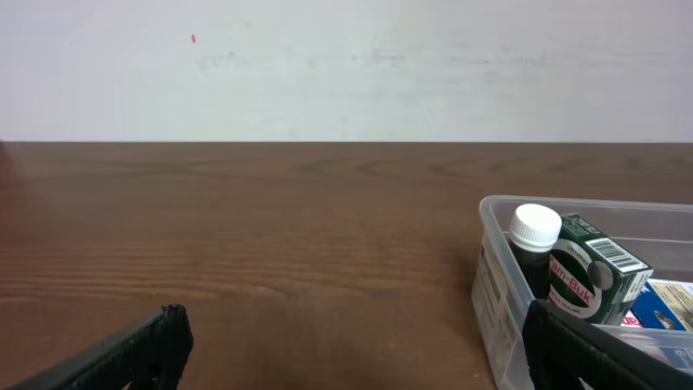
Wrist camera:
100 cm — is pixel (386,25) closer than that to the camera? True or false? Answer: True.
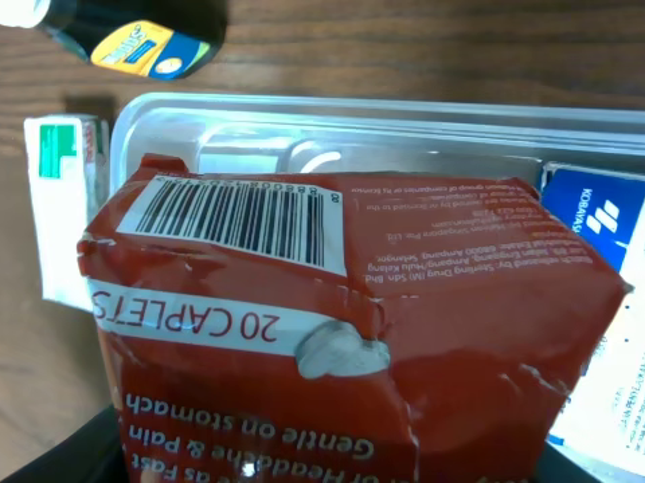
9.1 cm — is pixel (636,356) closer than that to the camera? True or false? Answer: False.
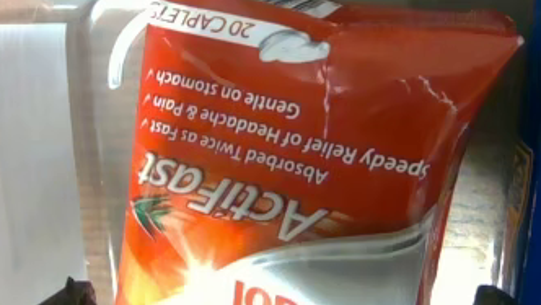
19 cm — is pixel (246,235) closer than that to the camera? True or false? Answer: True.
